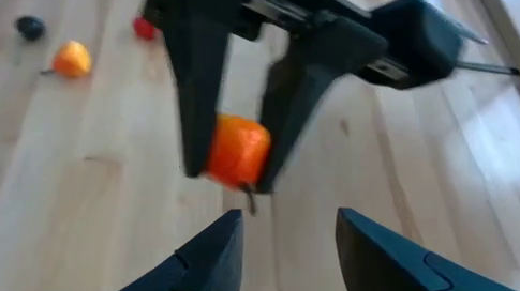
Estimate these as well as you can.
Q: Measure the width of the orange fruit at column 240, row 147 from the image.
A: 2.0 cm
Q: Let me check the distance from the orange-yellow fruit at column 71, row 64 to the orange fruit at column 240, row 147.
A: 27.8 cm
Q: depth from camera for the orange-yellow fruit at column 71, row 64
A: 32.6 cm
